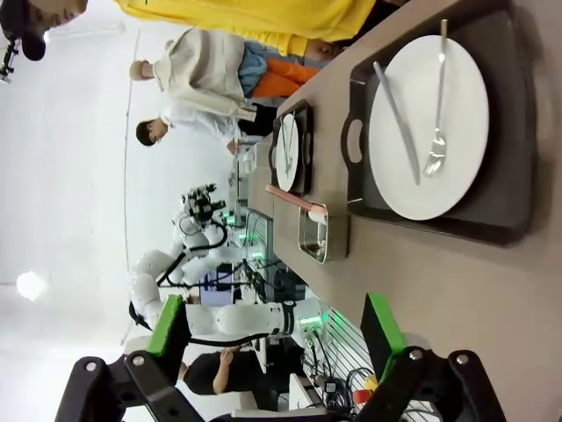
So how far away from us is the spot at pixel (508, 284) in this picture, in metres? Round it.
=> 0.28 metres
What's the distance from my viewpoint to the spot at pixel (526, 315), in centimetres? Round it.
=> 25 centimetres
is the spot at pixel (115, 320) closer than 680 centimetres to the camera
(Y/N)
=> Y
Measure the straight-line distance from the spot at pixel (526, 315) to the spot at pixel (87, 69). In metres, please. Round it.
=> 4.24 metres
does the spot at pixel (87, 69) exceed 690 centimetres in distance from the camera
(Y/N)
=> N
